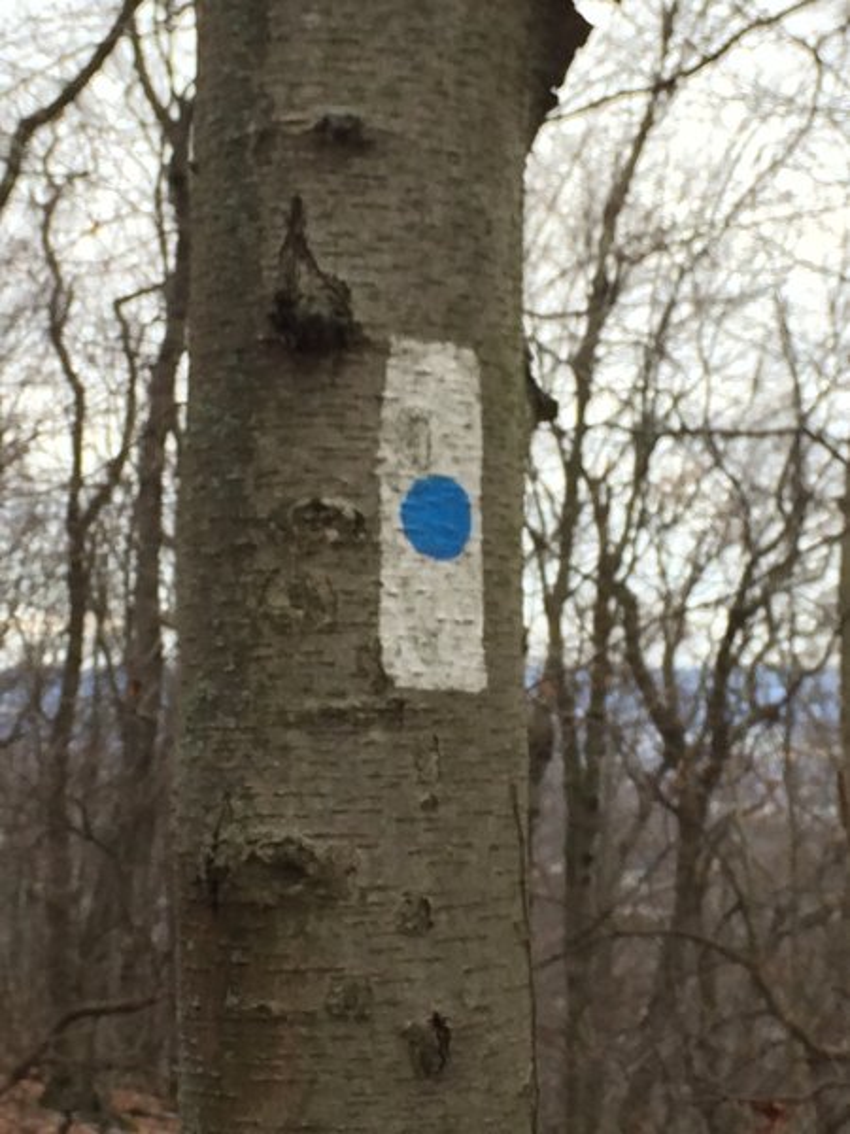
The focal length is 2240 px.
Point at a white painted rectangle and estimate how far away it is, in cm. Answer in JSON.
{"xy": [431, 516], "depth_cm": 99.4}
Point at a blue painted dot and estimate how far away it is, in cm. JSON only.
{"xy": [437, 516], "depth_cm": 99.7}
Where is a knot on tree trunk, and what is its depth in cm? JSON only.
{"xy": [310, 295], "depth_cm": 98.1}
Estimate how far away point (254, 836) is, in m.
0.958
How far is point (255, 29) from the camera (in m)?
1.030
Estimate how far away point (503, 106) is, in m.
1.058
